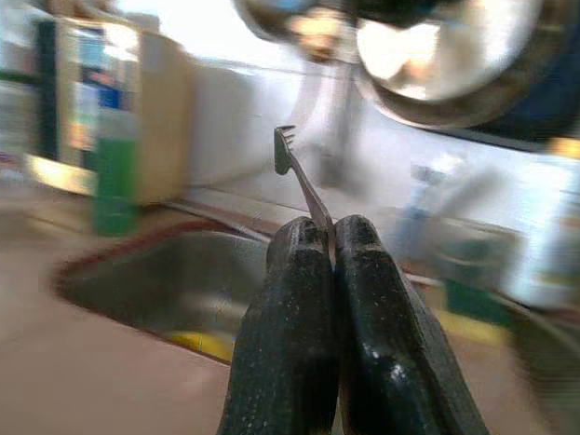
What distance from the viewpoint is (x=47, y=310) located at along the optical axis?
0.332 m

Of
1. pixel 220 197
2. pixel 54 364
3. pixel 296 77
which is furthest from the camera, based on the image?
pixel 220 197

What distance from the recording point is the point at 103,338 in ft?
1.005

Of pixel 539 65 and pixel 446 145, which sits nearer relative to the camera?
pixel 539 65

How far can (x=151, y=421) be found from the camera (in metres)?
0.235

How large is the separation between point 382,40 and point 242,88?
0.856 feet

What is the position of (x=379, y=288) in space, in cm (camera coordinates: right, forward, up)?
(1.6, 6.6, -1.2)

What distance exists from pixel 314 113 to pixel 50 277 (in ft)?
1.460

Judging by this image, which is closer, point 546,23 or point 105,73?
point 546,23

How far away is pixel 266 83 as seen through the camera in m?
0.654

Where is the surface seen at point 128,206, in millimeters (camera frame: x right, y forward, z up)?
(-222, 519, 16)

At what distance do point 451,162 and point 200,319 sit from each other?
0.454 metres

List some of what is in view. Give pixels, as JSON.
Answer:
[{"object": "fork", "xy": [300, 176]}]

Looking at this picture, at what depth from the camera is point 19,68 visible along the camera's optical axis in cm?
67.3

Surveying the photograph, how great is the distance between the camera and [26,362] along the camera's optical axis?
0.882 ft

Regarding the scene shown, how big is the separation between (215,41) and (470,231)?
1.752 ft

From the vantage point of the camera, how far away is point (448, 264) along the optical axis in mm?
492

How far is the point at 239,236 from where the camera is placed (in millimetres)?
636
